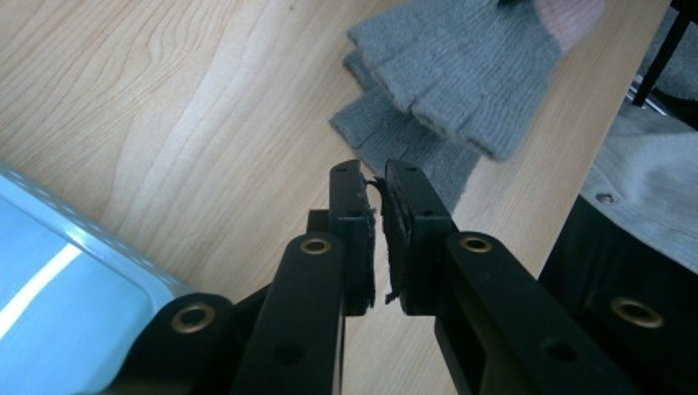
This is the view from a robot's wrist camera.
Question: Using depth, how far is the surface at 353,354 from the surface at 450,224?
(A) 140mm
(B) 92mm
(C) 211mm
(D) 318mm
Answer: A

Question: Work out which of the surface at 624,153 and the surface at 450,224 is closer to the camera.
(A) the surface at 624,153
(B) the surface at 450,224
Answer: B

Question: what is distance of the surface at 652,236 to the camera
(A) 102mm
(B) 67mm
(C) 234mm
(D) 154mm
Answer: C

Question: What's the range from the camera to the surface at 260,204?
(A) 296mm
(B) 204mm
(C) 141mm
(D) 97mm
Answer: B

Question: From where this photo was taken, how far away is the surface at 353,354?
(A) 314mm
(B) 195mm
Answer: B

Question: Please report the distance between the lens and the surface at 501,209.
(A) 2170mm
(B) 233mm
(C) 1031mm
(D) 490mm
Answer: B

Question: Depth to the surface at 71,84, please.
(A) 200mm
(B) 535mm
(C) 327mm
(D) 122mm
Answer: A

